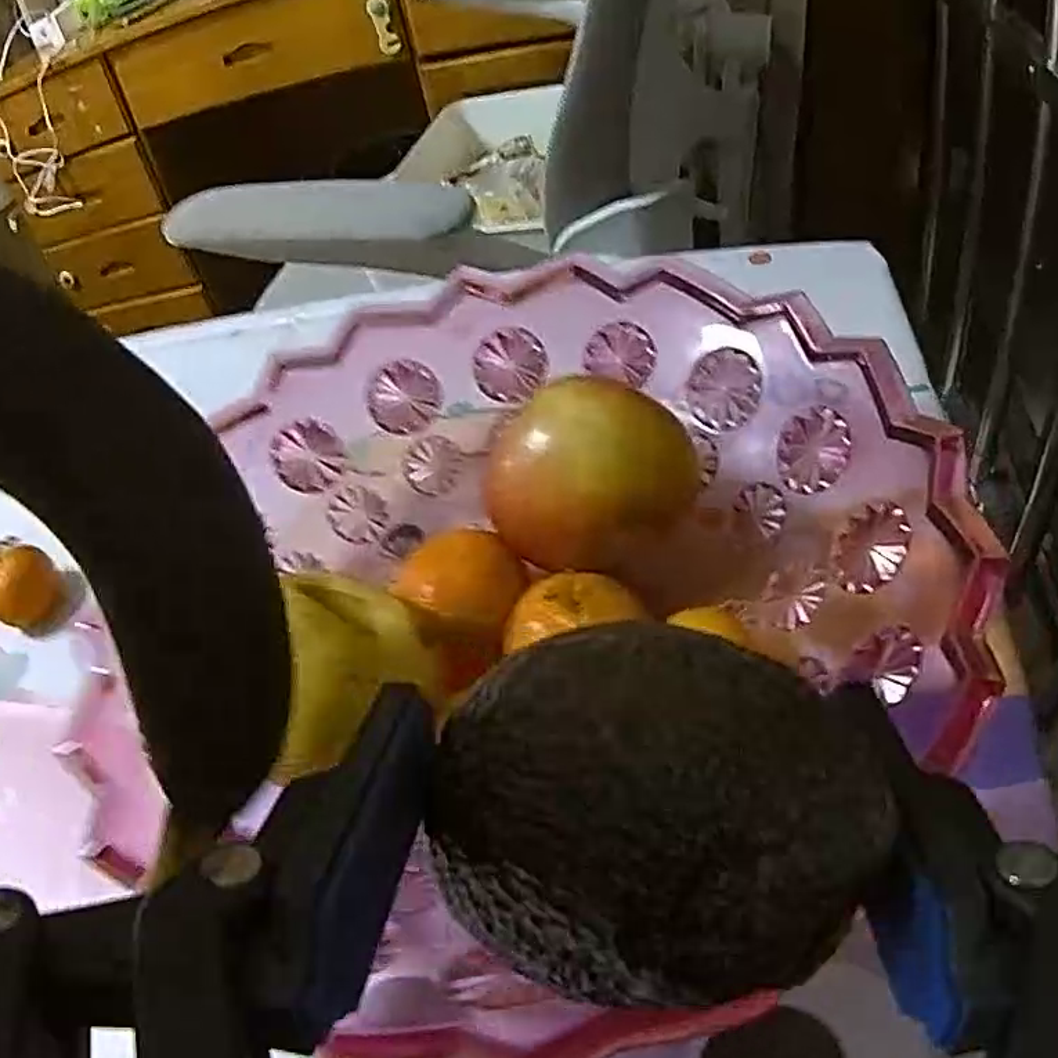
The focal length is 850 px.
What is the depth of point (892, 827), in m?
0.08
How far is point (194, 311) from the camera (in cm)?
136.5
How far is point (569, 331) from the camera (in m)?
0.31
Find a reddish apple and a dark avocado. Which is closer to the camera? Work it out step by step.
Reddish apple: at (595, 465), depth ≈ 24.1 cm
Dark avocado: at (657, 820), depth ≈ 7.9 cm
Compare the depths: 7.9 < 24.1
Answer: dark avocado
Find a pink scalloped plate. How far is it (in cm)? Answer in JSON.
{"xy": [833, 520], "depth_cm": 25.4}
